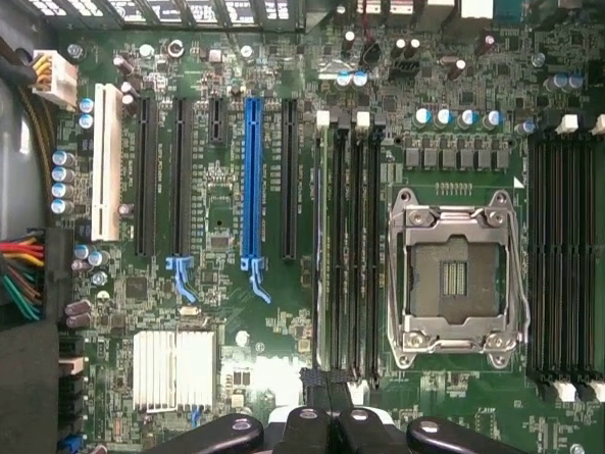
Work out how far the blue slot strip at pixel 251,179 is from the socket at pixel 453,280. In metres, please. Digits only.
0.130

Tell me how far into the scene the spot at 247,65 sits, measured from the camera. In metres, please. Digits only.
0.238

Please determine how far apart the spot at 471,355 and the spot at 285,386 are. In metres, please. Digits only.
0.111

